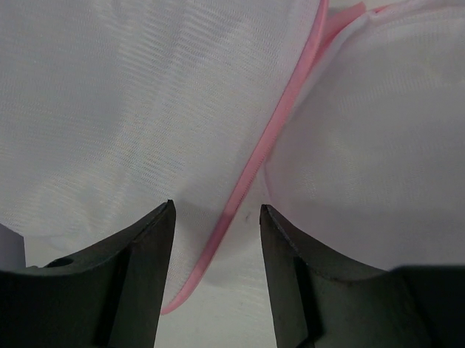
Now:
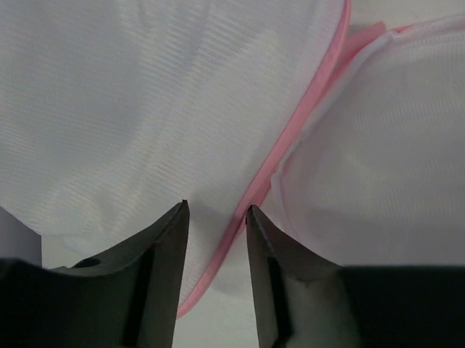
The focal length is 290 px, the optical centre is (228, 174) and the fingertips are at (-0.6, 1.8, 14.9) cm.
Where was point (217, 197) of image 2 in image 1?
[207, 192]
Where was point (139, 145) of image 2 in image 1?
[122, 142]
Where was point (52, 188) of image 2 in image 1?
[35, 189]
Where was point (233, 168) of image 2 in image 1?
[222, 161]
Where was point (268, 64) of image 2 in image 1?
[250, 53]
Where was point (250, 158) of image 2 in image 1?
[238, 149]
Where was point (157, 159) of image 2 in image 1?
[141, 154]
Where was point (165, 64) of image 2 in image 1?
[144, 57]
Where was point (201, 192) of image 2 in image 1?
[190, 186]
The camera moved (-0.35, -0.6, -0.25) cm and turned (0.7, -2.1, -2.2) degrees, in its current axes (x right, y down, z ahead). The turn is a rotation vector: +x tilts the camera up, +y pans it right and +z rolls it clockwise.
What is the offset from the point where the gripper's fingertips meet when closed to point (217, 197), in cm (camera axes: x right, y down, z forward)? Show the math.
Same point in image 1: (207, 192)
Lens distortion: small
Without the rotation = (207, 192) rotated by (-0.7, 2.1, 2.2) degrees = (217, 195)
Parallax in y = 195 - 197 = -2 px, too small to triangulate
Depth by eye ~ 14.2 cm
Right of the camera = (x - centre x) * depth / focal length = (217 - 228) * 14.2 / 290 = -0.5 cm
Down from the camera = (y - centre y) * depth / focal length = (197 - 174) * 14.2 / 290 = 1.1 cm
From the fingertips = (right, down, depth) - fingertips = (-0.5, 1.1, 14.2) - (-0.6, 1.8, 14.9) = (0.1, -0.7, -0.7) cm
Between the fingers? yes
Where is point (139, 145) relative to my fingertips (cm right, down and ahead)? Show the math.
Same point in image 1: (122, 142)
Lens distortion: small
Without the rotation = (122, 142) rotated by (-0.7, 2.1, 2.2) degrees = (135, 142)
Parallax in x = 135 - 139 = -4 px, too small to triangulate
Depth by eye ~ 14.5 cm
Right of the camera = (x - centre x) * depth / focal length = (139 - 228) * 14.5 / 290 = -4.5 cm
Down from the camera = (y - centre y) * depth / focal length = (145 - 174) * 14.5 / 290 = -1.4 cm
From the fingertips = (right, down, depth) - fingertips = (-4.5, -1.4, 14.5) - (-0.6, 1.8, 14.9) = (-3.9, -3.2, -0.4) cm
Between the fingers? no
